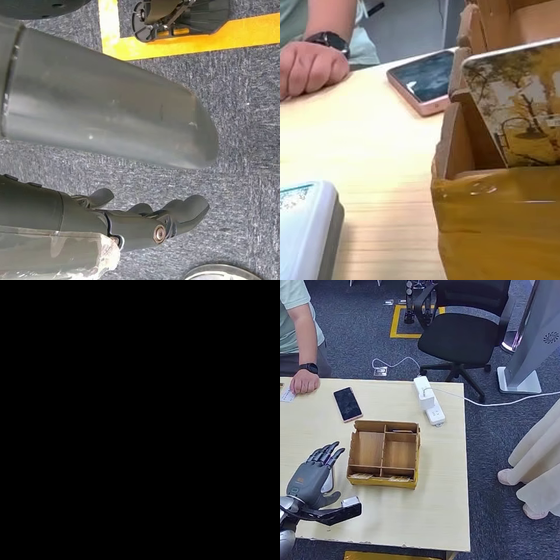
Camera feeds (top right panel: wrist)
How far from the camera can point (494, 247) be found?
115 mm

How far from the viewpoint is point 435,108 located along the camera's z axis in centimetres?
35.6

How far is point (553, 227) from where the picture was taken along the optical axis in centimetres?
10.9

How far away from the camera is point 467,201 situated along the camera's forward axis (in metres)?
0.110

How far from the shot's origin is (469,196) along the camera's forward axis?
110 mm

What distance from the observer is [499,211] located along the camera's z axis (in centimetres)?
11.0
